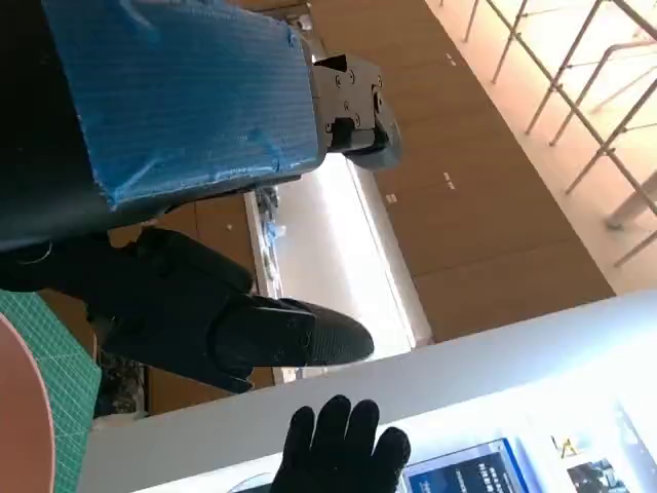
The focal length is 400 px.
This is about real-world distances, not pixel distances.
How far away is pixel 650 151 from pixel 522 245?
3.827 ft

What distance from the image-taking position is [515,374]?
0.946m

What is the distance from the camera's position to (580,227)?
2.308 meters

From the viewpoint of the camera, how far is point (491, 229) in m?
1.993

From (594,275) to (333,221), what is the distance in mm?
1366

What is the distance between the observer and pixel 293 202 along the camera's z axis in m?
2.509

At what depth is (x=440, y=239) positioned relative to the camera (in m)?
1.987

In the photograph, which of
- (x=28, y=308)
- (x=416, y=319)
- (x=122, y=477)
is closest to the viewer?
(x=28, y=308)

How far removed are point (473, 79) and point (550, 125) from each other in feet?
2.093

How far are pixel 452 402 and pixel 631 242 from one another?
1950 mm

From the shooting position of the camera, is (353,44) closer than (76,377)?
No

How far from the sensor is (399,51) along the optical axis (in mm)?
2727

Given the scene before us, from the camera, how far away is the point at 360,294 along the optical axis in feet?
7.171

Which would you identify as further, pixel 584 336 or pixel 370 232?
pixel 370 232

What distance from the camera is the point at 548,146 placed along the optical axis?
2615 millimetres

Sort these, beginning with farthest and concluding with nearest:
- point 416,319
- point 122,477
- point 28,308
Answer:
point 416,319, point 122,477, point 28,308

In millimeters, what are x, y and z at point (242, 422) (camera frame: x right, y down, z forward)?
(-204, 420, 969)

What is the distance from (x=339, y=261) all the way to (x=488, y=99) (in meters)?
1.359

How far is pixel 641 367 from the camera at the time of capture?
3.236ft

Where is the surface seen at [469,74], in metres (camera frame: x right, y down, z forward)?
(0.917, -1.124, 2.576)

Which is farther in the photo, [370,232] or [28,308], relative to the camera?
[370,232]

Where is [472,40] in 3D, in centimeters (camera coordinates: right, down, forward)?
(113.3, -162.3, 310.9)

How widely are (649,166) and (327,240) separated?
1918 mm
